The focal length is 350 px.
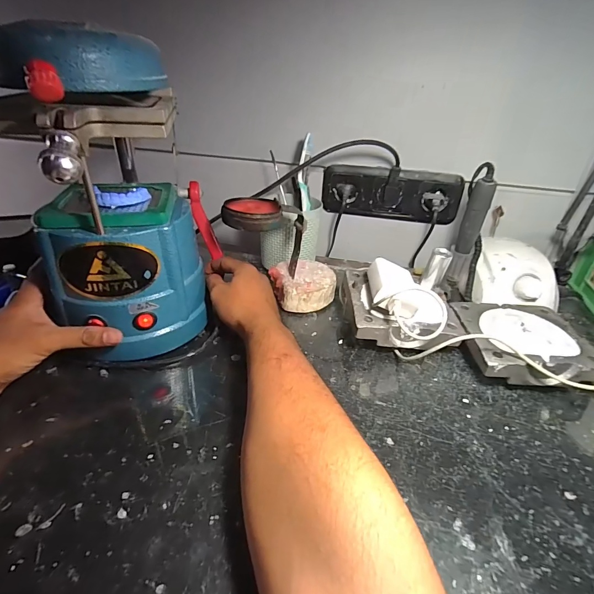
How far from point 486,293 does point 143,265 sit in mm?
431

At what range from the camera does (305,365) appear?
0.985 ft

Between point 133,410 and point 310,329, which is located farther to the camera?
point 310,329

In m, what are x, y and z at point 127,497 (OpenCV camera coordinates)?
(-0.126, 0.149, 0.258)

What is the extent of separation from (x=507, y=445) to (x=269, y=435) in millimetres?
226

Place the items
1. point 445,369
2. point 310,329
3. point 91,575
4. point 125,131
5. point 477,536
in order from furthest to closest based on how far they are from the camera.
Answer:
point 310,329 → point 445,369 → point 125,131 → point 477,536 → point 91,575

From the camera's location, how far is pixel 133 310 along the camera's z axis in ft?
1.136

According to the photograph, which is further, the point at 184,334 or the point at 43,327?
the point at 184,334

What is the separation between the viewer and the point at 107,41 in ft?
0.823

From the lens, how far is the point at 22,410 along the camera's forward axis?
1.043ft

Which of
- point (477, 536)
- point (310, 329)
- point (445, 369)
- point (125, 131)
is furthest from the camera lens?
point (310, 329)

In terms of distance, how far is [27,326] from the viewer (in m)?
0.322

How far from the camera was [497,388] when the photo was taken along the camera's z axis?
1.235 feet

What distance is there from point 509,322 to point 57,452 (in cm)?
46.9

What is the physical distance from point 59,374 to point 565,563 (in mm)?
459

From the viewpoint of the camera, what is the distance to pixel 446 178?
0.546 m

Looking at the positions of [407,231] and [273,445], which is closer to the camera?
[273,445]

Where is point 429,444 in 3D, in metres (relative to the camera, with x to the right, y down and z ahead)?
(0.118, 0.132, 0.311)

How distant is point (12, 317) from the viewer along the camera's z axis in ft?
1.063

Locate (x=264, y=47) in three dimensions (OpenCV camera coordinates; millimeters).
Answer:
(-89, -688, 958)

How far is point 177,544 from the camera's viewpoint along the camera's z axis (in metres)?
0.235

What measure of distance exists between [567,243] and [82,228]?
0.620 meters

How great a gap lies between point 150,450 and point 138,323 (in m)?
0.124
